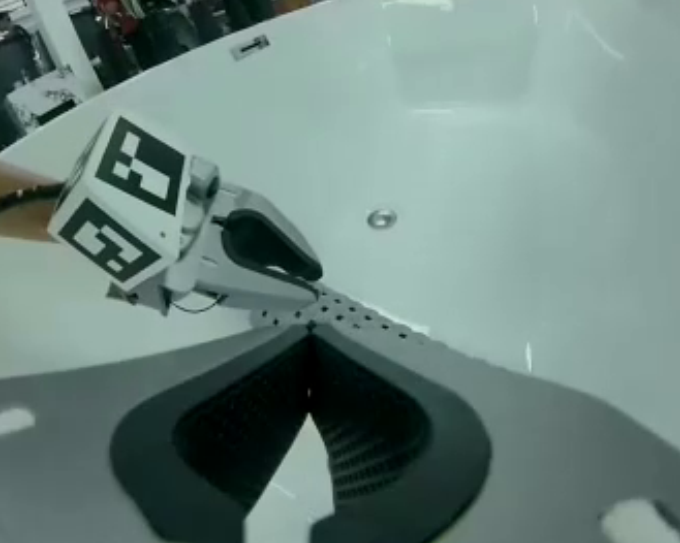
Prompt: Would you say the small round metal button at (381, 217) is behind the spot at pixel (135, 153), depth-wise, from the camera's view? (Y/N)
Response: Y.

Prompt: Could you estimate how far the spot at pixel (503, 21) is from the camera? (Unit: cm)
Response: 68.9 cm.

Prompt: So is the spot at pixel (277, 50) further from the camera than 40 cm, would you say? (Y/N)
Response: Y.

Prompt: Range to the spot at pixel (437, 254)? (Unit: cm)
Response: 60.6 cm.

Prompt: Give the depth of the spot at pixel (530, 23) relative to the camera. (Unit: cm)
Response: 65.9 cm.

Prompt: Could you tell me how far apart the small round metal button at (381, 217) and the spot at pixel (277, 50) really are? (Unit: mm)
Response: 447 mm.

